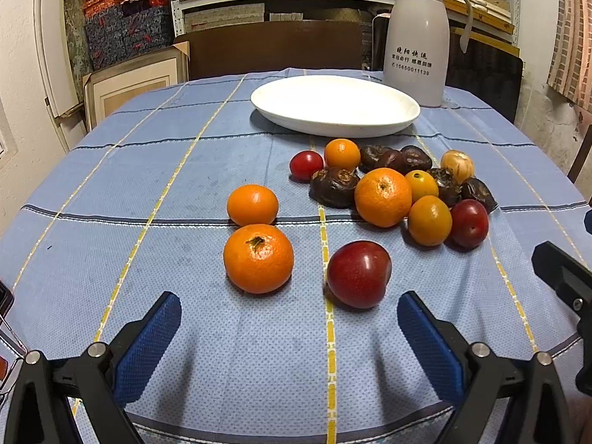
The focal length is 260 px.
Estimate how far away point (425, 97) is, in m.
0.440
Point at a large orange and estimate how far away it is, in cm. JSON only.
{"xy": [257, 253], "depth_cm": 15.0}
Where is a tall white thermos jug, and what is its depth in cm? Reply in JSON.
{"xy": [417, 45], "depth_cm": 37.6}
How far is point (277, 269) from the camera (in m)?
0.152
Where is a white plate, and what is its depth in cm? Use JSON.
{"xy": [322, 105], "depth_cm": 40.8}
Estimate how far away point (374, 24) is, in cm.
90.6
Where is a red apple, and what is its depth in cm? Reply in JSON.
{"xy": [360, 268], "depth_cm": 14.3}
